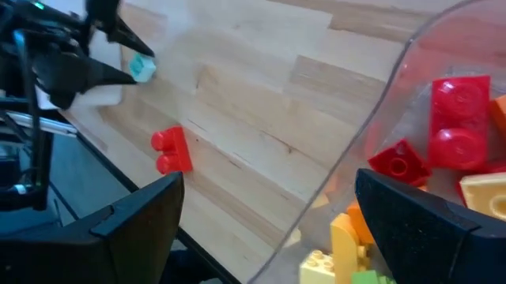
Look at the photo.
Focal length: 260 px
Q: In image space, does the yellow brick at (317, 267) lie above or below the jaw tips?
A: below
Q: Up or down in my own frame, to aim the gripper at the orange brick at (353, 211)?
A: down
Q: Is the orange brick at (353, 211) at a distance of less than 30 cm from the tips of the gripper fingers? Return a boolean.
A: true
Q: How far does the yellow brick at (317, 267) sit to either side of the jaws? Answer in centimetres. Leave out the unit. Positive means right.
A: 4.7
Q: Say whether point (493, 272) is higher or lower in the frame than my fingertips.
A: lower
